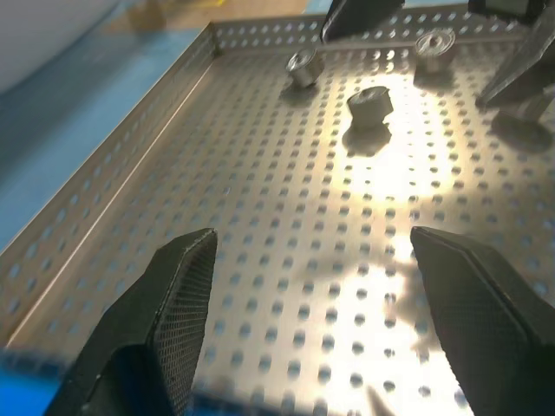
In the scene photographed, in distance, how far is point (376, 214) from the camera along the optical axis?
0.727 feet

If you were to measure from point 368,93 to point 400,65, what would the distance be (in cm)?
10.4

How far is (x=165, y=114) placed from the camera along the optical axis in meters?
0.341

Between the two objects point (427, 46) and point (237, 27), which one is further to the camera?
point (237, 27)

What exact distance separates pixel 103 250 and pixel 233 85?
23.2cm

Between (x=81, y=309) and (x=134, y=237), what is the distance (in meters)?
0.058

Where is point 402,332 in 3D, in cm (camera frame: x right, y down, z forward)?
(6.3, 6.0, 16.7)

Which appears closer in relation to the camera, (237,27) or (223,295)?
(223,295)

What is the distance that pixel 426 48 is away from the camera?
32.8 centimetres

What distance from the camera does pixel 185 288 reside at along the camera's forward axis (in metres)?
0.075

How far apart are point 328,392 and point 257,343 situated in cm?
4.2

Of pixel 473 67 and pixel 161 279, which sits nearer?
pixel 161 279

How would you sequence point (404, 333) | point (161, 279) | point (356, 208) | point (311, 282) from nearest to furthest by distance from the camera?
point (161, 279), point (404, 333), point (311, 282), point (356, 208)

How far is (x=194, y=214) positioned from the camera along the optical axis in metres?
0.249

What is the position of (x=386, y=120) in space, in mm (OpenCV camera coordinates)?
(94, -77, 288)

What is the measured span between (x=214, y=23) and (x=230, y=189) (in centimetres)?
27.3

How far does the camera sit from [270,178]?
262 mm

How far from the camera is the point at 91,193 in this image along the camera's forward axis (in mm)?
255

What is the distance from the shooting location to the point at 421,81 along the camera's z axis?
322mm

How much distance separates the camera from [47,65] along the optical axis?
20.11 inches

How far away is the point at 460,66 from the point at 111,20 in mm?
610

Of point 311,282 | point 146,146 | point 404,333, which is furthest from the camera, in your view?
point 146,146

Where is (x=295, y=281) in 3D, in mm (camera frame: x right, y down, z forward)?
(11, 41, 197)
